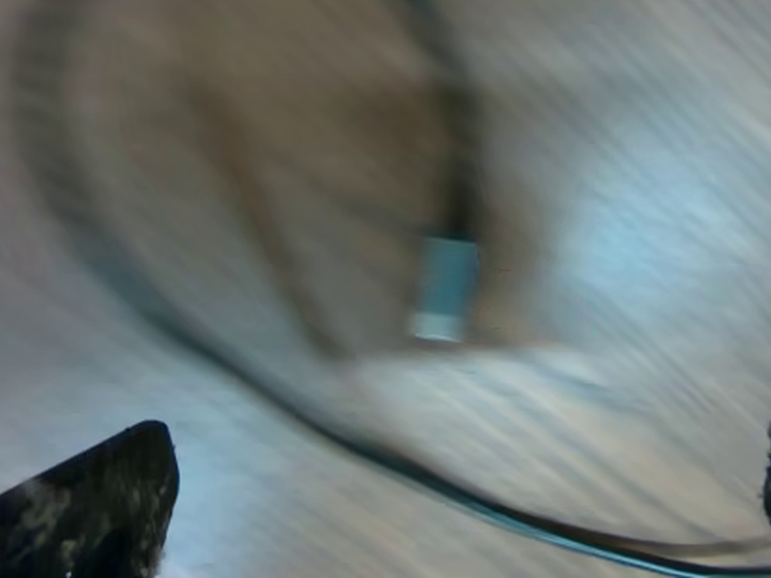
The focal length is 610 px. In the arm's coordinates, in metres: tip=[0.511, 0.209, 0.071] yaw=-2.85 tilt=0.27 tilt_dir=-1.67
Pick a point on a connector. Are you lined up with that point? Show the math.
Connector: at (451, 253)
Where the gripper would land: (444, 310)
Offset right in the picture: about 0.002 m
Offset up in the picture: about 0.016 m
Picture right, in the arm's axes = (cos(yaw), sin(yaw)) = (cos(-2.85), sin(-2.85)) = (-0.958, -0.287)
Picture up, in the arm's axes = (-sin(yaw), cos(yaw)) = (0.287, -0.958)
Move = offset right * picture right + offset up * picture up = 0.002 * (-0.958, -0.287) + 0.016 * (0.287, -0.958) = (0.003, -0.016) m
Target = tip + move = (0.511, 0.209) + (0.003, -0.016) = (0.514, 0.193) m
Distance to move = sqrt(0.003^2 + (-0.016)^2) = 0.016 m
Lined up (within 0.02 m)? 0.016 < 0.02, so yes
